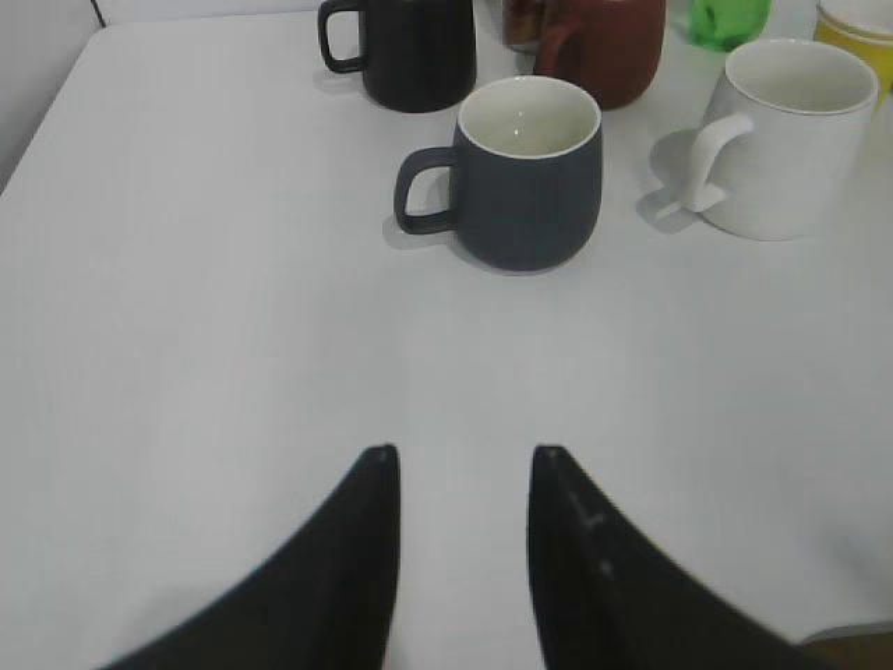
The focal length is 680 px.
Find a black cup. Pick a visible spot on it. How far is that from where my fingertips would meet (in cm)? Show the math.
Where the fingertips would meet: pixel (459, 492), depth ≈ 12.0 cm
Black cup: pixel (529, 170), depth ≈ 35.0 cm
Ahead = object depth - fingertip depth = 35.0 - 12.0 = 23.0 cm
Right of the fingertips ≈ 4.0 cm
Down from the fingertips ≈ -10.3 cm
Distance = √(ahead² + right² + down²) = √(23.0² + 4.0² + (-10.3)²) = 25.5 cm
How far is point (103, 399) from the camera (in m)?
0.352
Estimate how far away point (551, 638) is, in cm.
9.9
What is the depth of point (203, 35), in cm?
61.3
